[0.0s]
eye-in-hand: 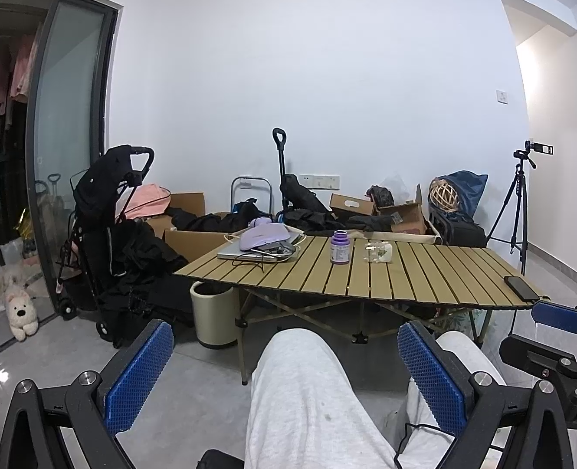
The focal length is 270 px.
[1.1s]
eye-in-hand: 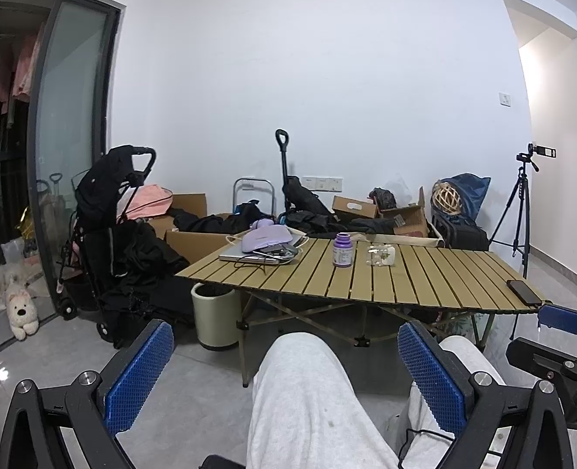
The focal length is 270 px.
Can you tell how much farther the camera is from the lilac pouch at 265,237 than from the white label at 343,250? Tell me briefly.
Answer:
143 millimeters more distance.
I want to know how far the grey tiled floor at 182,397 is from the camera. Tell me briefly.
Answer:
807 millimeters, roughly.
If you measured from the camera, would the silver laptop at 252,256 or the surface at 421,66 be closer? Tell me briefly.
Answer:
The silver laptop at 252,256 is closer to the camera.
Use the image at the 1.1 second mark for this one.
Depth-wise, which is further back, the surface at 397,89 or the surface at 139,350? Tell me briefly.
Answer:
The surface at 397,89.
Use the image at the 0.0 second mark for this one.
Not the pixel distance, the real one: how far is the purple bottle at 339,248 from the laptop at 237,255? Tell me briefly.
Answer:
Roughly 331 millimeters.
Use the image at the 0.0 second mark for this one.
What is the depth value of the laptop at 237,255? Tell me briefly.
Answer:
It's about 873 millimeters away.
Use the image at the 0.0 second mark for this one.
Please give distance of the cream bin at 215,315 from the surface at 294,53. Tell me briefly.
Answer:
Approximately 1629 millimeters.
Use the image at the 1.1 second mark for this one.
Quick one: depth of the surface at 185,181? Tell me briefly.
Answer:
The camera is 1877 millimeters from the surface at 185,181.
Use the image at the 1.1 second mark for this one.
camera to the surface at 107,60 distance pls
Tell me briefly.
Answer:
Close to 1333 millimeters.
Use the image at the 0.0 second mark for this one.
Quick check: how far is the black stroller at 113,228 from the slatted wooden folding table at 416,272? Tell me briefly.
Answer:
Roughly 1265 millimeters.
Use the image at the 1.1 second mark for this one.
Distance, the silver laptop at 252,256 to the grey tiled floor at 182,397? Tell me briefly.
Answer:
Roughly 607 millimeters.
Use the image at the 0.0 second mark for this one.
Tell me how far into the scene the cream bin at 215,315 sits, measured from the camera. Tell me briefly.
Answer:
1061 millimeters from the camera.
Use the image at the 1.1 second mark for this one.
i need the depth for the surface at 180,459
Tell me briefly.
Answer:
Estimated at 546 millimeters.
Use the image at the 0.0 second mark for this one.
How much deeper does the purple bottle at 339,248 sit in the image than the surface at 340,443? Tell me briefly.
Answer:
The purple bottle at 339,248 is farther by 588 millimeters.
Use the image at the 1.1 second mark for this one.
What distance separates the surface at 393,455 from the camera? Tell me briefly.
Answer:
219 millimeters, roughly.
